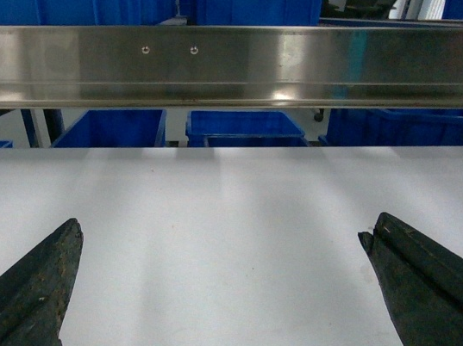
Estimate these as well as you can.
What's the approach-axis offset to the horizontal steel rail at pixel <190, 63> from the fingertips, in inches? Use a full sentence. Answer: Measured along the approach axis, the fingertips are short of the horizontal steel rail at pixel <190, 63> by 13.5in.
What lateral offset do the fingertips have to make up to be aligned with the horizontal steel rail at pixel <190, 63>, in inches? Use a full sentence. Answer: The left/right gap between the gripper fingers and the horizontal steel rail at pixel <190, 63> measures 0.7in to the left.
